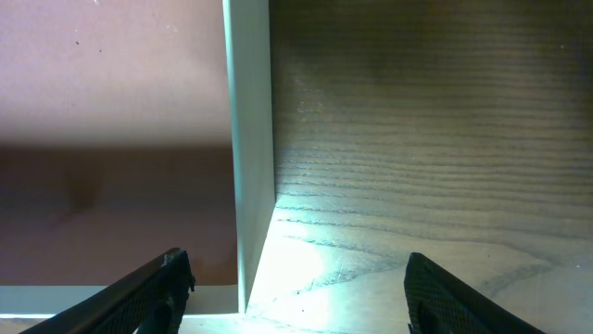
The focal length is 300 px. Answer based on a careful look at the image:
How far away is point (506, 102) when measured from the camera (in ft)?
0.533

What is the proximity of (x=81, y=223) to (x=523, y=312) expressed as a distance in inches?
11.19

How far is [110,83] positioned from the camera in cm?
16.5

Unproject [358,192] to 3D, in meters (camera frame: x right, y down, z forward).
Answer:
(0.038, 0.016, 0.177)

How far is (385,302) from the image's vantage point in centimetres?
19.3

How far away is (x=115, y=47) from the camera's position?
0.161 m

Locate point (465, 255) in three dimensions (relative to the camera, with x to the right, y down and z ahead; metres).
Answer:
(0.106, 0.055, 0.184)

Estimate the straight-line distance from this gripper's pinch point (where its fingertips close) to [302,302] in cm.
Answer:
11.3

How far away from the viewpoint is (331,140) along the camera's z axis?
0.171m

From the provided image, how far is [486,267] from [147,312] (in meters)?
0.194

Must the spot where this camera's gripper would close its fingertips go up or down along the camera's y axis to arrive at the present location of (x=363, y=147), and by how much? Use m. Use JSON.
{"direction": "up", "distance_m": 0.045}

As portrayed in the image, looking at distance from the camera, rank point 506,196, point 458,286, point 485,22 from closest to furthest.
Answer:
point 458,286, point 485,22, point 506,196

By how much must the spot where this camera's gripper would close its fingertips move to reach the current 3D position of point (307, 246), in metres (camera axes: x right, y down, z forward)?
(0.008, 0.015, 0.091)

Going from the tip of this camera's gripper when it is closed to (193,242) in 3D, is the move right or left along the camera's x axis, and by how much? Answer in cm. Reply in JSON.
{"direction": "left", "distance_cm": 6.1}

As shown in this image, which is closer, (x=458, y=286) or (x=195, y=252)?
(x=458, y=286)

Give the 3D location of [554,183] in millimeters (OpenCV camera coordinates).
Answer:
(150, 10, 172)

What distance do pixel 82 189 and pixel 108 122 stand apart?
0.148 feet

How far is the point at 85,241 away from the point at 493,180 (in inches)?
9.76

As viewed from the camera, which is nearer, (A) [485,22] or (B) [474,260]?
(A) [485,22]

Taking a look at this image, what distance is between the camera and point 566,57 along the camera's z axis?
15.7cm

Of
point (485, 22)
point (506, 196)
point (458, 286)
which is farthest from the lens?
point (506, 196)

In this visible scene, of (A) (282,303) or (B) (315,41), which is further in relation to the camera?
(A) (282,303)

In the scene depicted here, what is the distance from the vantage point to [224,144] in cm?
17.0

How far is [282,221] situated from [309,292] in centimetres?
5.2

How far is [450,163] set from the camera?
0.171 m

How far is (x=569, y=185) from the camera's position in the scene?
172 mm

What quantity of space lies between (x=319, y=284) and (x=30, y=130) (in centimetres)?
19.6
